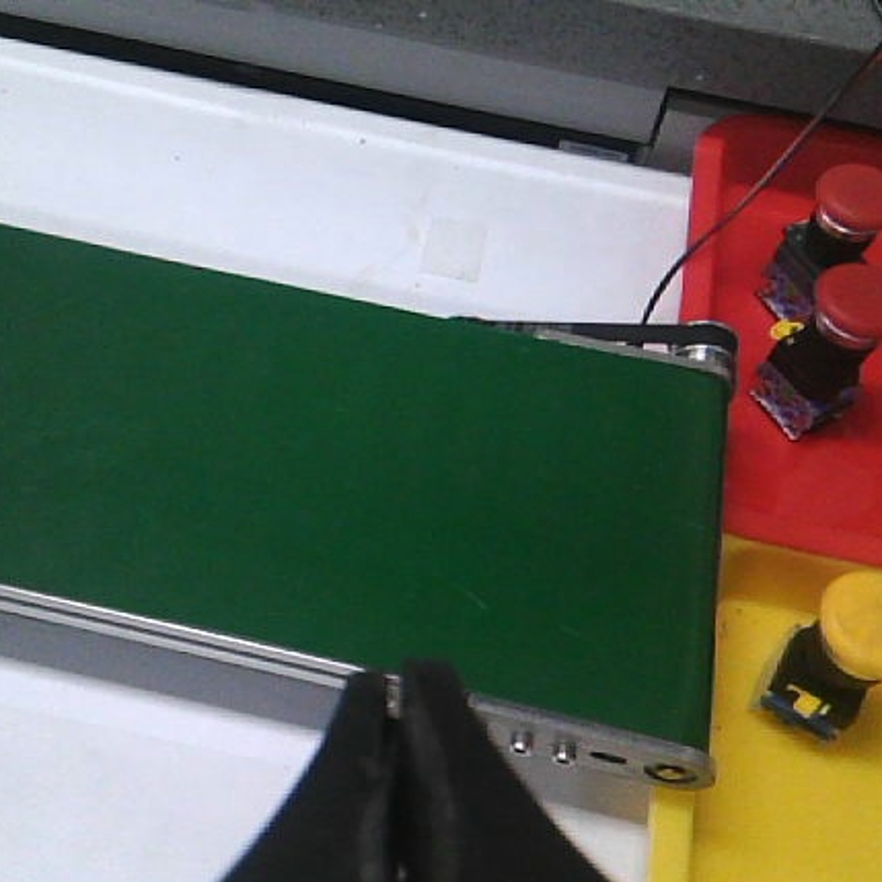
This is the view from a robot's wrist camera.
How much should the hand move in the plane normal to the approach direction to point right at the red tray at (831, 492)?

It's 7.3 in right and 3.7 in down.

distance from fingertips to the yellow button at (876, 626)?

I'd put it at 10.3 in.

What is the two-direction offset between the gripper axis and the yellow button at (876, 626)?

Go 6.0 in right and 3.6 in down.

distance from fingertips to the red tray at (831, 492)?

I'd put it at 14.9 in.

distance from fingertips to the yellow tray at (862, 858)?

I'd put it at 12.4 in.

